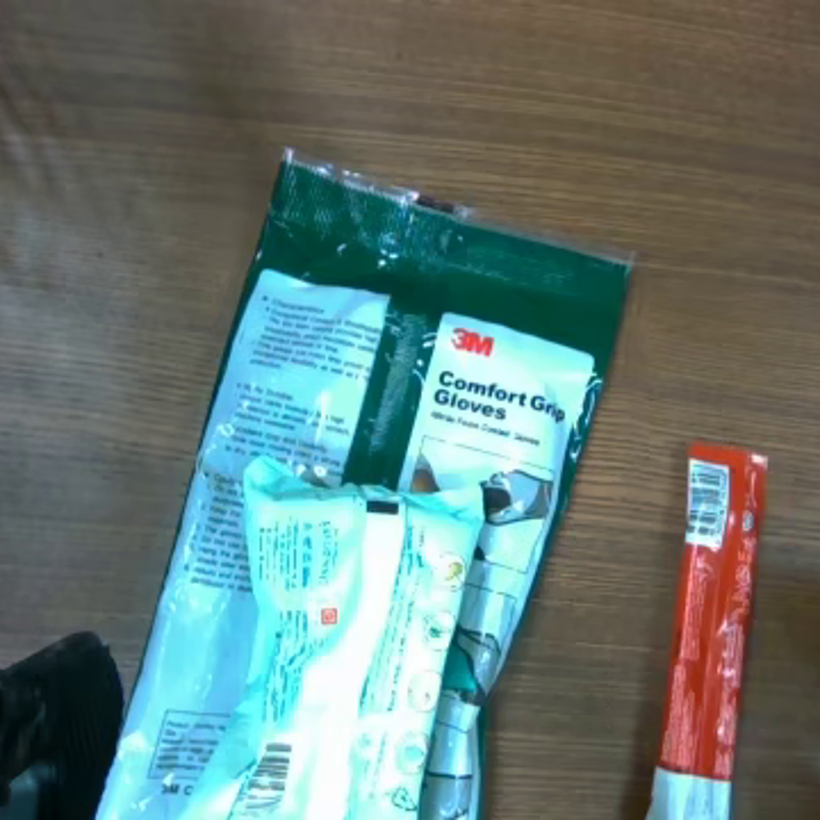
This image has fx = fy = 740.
fingertips to the smaller pale green packet at [358, 547] under 13 inches? Answer: Yes
Tell me if the paler green packet at [420, 349] is further right than the fingers. Answer: No
How far forward, along the gripper's axis, is the paler green packet at [420, 349] from the tips of the jaws in inches? Digits only. Answer: 7.2
